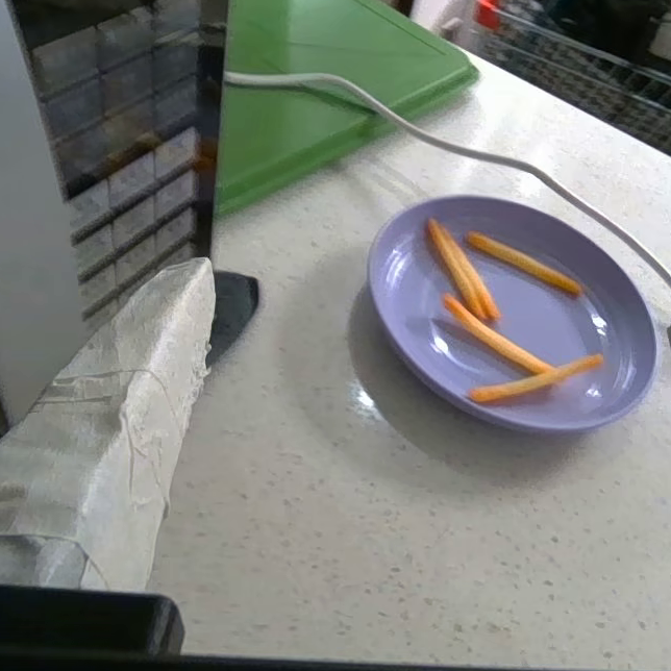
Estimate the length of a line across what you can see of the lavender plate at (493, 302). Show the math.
Real size: about 20.0 cm
Endpoints: (382, 229), (640, 400)
Apparent size = sqrt((640 - 382)^2 + (400 - 229)^2) = 310 px
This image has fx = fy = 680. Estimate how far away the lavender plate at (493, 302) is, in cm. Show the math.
Depth = focal length * real size / apparent size = 680 * 20.0 / 310 = 43.9 cm
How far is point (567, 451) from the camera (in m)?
0.411
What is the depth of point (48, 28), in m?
0.168
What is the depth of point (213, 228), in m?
0.305
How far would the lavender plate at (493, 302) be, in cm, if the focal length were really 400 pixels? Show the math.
Depth = focal length * real size / apparent size = 400 * 20.0 / 310 = 25.8 cm
